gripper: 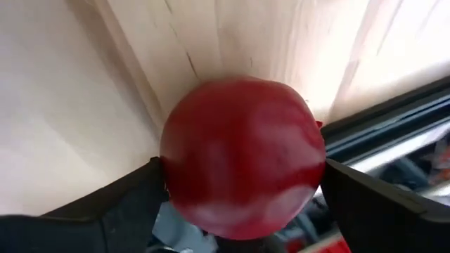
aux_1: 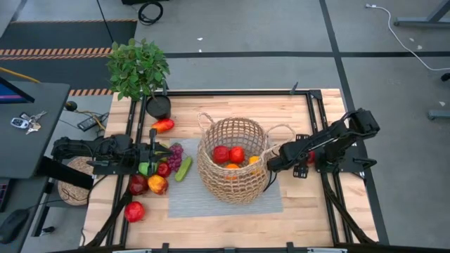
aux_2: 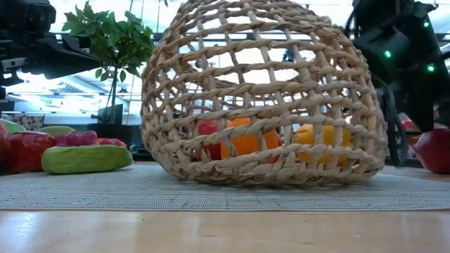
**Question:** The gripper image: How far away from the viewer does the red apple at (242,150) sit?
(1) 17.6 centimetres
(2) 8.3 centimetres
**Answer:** (2)

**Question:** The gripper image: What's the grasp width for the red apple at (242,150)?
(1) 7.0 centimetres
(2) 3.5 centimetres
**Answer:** (1)

